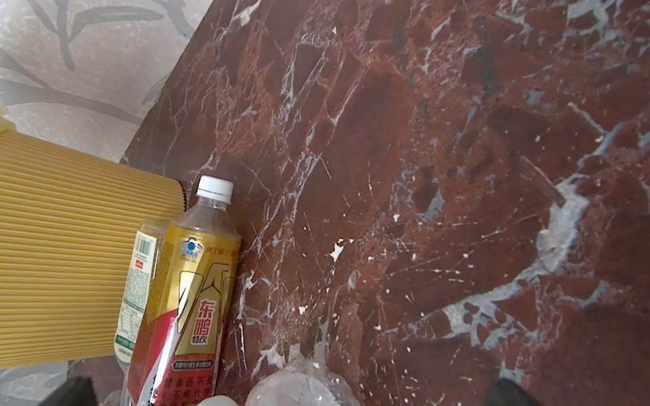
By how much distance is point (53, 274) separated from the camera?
35.5 centimetres

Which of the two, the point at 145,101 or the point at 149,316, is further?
the point at 145,101

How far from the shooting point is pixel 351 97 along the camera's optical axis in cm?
28.9

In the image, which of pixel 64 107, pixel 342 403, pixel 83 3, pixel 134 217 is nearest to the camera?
pixel 342 403

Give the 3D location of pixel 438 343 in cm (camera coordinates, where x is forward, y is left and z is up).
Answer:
(21.6, -5.6, -6.6)

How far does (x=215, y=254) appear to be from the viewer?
32.3 cm

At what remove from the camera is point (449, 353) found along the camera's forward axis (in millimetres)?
212

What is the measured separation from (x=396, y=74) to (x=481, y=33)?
5.6 centimetres

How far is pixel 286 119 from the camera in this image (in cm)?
34.3

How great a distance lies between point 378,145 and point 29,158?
32.4 centimetres

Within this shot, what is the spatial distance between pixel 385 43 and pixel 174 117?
14.53 inches

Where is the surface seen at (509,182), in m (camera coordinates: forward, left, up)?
(0.203, -0.088, 0.010)

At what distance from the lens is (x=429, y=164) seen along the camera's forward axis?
235mm

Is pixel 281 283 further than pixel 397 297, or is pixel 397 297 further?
pixel 281 283

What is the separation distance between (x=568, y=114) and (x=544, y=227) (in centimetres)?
4.9

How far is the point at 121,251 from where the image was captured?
400 mm

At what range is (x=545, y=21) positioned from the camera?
0.201m

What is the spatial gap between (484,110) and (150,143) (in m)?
0.522

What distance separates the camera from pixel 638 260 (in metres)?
0.166

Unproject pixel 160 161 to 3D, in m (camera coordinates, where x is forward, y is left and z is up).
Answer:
(0.546, 0.240, 0.056)

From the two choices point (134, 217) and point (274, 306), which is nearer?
point (274, 306)

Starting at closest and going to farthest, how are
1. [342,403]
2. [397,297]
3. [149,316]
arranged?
1. [342,403]
2. [397,297]
3. [149,316]

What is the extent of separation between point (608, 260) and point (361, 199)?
13.2cm
